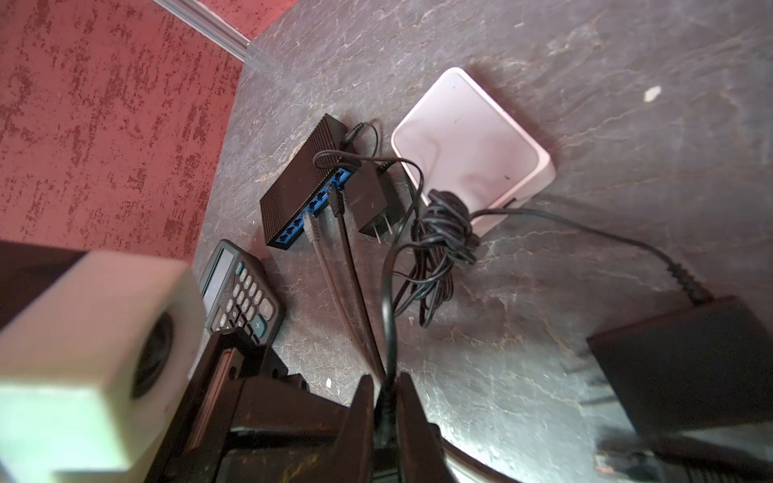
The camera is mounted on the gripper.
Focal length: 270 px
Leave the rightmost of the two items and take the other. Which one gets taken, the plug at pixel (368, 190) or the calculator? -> the calculator
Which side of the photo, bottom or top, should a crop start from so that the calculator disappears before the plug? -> bottom
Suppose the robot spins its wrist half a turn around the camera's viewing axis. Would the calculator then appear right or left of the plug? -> right
